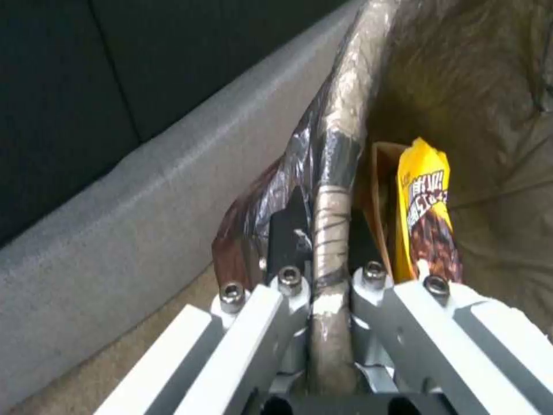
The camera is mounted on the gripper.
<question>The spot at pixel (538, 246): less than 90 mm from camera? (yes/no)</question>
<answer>no</answer>
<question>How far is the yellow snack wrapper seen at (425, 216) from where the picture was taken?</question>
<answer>Close to 207 mm.</answer>
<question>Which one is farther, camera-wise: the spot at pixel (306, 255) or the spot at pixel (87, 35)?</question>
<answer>It's the spot at pixel (87, 35).</answer>
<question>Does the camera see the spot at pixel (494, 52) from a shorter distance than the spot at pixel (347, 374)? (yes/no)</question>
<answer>no</answer>
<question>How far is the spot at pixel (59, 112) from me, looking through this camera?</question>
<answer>Estimated at 233 mm.</answer>
